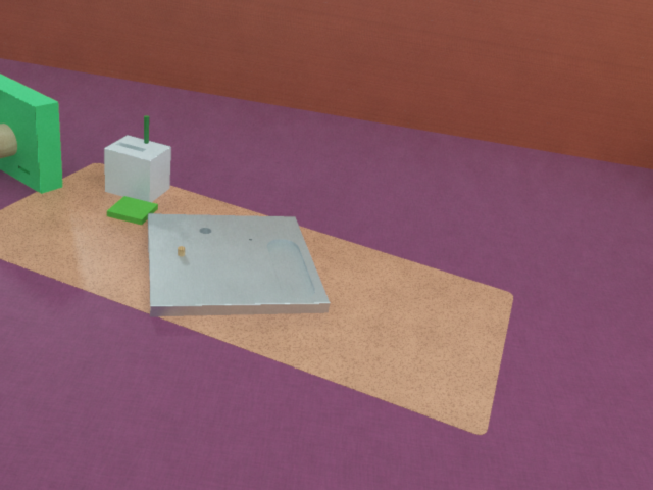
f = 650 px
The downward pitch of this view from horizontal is 30°.
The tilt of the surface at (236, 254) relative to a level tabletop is 0°.
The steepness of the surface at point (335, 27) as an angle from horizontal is 90°.
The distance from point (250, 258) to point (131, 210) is 19.9 centimeters.
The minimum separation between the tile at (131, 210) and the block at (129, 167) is 0.9 centimeters.
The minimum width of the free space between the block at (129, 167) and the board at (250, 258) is 5.6 centimeters.
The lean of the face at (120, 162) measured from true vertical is 0°.
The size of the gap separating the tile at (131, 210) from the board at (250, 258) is 0.5 centimeters.
